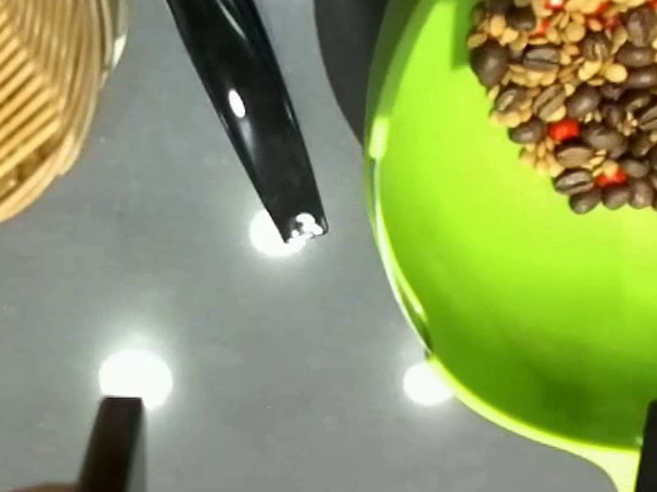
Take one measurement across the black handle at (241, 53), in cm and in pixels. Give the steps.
Real size ≈ 2.3 cm
Edge pixels: (197, 68), (271, 44)
Size in pixels = √((271 - 197)² + (68 - 44)²) = 78 px
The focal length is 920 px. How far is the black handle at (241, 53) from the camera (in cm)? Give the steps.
Depth = focal length · real size / size in pixels = 920 · 2.3 / 78 = 27.1 cm
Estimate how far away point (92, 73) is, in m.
0.217
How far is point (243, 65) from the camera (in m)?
0.270
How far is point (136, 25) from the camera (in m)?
0.274
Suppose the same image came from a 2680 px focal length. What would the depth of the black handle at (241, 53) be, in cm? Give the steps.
Depth = focal length · real size / size in pixels = 2680 · 2.3 / 78 = 79.0 cm
